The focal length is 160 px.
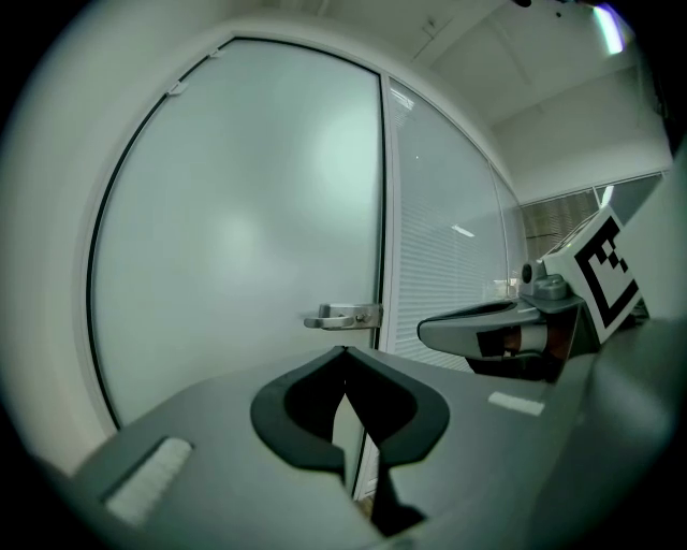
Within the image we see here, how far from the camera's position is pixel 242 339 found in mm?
312

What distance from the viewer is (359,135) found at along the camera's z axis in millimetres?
453

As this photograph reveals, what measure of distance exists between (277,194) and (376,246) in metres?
0.29

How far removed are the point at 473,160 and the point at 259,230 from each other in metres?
1.36

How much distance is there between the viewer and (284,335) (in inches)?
13.76

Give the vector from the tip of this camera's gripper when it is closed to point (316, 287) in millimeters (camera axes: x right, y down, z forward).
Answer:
(-77, -18, 276)

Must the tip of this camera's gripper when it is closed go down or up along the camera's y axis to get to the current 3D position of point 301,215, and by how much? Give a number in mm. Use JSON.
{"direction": "up", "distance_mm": 193}

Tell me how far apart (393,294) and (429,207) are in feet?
1.22

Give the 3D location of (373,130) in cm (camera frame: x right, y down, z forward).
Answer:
(10.4, -52.0, 47.5)

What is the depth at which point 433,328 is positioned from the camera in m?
0.13

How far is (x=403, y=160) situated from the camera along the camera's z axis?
0.51 m

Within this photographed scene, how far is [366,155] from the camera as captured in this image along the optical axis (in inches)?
18.02

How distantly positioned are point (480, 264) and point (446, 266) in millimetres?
350

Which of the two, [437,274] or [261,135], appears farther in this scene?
[437,274]

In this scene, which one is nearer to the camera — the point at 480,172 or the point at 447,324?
the point at 447,324

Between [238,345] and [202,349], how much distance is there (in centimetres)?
8.9

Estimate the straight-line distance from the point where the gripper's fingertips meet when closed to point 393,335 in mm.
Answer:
375

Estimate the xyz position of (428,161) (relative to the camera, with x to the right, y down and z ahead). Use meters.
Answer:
(0.362, -0.478, 0.570)

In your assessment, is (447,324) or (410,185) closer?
(447,324)

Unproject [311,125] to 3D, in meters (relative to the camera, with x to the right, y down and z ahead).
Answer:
(-0.101, -0.453, 0.390)

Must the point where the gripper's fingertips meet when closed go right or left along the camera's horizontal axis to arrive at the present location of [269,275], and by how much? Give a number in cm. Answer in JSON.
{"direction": "left", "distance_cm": 17.5}

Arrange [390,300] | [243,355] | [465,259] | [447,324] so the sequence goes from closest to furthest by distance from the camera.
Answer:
[447,324] < [243,355] < [390,300] < [465,259]

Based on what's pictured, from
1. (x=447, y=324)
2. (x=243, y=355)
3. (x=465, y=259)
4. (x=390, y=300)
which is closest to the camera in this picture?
(x=447, y=324)

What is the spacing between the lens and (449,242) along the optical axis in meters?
0.59

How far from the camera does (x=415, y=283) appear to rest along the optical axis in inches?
19.53

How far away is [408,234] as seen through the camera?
1.610ft

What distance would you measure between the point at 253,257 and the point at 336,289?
21.0 cm
